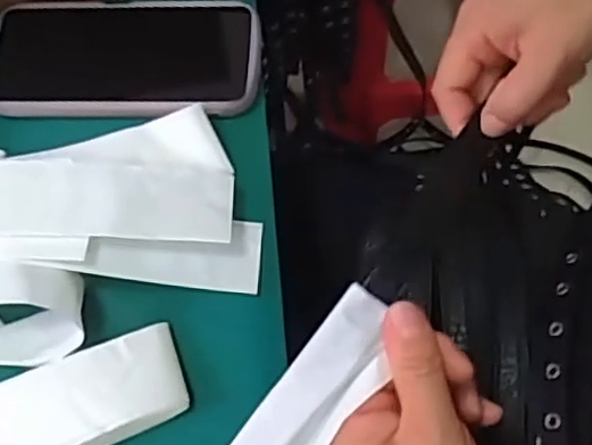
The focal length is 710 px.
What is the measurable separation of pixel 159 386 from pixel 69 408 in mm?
46

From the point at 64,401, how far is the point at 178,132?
0.163 metres

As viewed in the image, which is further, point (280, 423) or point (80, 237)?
point (80, 237)

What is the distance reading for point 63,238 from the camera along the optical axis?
37.4 centimetres

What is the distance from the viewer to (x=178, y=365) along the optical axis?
368 mm

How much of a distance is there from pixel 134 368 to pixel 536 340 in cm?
24.7

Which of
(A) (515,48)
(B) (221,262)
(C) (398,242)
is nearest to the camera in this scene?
(A) (515,48)

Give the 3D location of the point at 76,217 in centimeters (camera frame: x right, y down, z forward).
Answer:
(-11.6, -0.2, 37.6)

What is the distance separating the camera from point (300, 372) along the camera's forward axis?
0.966 ft

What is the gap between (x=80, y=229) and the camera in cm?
37.4

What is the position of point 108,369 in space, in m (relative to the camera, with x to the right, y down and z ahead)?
(-0.096, 0.075, 0.361)

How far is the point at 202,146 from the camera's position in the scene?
0.417m

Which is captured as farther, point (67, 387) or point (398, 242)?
point (398, 242)

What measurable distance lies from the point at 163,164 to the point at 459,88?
0.550 feet

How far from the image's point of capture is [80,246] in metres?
0.374

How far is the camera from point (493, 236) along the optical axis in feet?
1.634

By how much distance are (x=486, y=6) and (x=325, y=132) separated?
2.947 ft

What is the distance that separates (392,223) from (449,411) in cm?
25.1

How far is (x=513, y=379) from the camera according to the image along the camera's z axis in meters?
0.445

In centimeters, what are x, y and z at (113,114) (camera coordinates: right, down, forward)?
(-11.2, -6.6, 43.8)

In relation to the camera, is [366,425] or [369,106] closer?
[366,425]

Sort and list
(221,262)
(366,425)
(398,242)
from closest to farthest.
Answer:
(366,425)
(221,262)
(398,242)

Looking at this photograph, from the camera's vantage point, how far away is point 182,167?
1.329 feet
